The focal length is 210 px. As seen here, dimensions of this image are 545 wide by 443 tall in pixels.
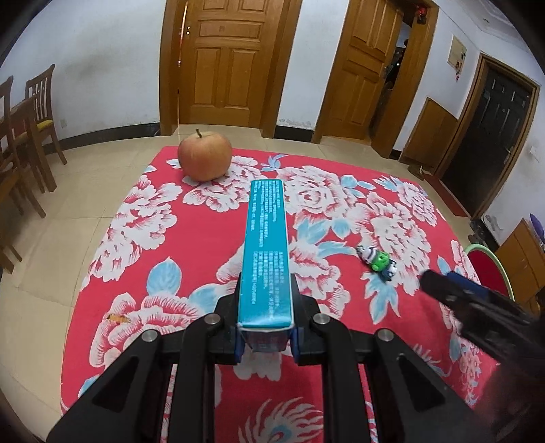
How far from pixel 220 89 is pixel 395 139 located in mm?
1857

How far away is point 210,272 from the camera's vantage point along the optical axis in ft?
0.575

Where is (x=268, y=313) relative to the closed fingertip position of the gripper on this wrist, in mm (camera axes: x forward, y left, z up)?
(-58, 0, 3)

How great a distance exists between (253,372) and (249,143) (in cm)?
165.3

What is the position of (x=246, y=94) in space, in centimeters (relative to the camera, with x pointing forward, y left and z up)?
(157.8, 20.6, 115.1)

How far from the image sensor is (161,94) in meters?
1.245

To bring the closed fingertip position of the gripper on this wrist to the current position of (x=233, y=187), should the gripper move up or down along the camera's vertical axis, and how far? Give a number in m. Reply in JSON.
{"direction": "up", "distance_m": 0.084}

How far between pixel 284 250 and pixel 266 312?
1.13 inches

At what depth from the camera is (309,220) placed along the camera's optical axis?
0.797ft

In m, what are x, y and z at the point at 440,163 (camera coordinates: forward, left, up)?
(2.009, -2.282, 0.834)

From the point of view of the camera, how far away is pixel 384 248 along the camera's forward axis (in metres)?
0.232

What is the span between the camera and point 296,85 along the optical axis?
1.384 m

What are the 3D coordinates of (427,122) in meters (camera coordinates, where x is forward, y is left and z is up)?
(1.633, -1.766, 1.157)

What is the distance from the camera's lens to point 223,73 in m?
1.410

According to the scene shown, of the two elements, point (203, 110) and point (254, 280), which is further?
point (203, 110)

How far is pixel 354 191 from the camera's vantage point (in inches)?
12.14

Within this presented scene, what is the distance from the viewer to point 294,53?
1.177 meters

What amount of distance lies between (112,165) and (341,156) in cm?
187.7

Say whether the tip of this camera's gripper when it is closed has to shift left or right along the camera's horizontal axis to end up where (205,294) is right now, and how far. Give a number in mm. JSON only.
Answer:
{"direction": "left", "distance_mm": 52}

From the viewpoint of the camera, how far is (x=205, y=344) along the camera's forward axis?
6.3 centimetres

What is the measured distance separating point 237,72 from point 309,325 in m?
1.916

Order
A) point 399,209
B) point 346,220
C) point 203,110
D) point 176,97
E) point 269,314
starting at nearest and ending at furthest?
point 269,314 → point 346,220 → point 399,209 → point 176,97 → point 203,110

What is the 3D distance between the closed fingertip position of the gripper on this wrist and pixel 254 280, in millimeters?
51

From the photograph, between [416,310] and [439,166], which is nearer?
[416,310]

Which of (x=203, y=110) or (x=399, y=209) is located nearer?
(x=399, y=209)

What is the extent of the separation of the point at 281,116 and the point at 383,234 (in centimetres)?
163.4

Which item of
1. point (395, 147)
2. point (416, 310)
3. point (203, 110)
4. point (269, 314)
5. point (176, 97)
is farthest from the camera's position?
point (395, 147)
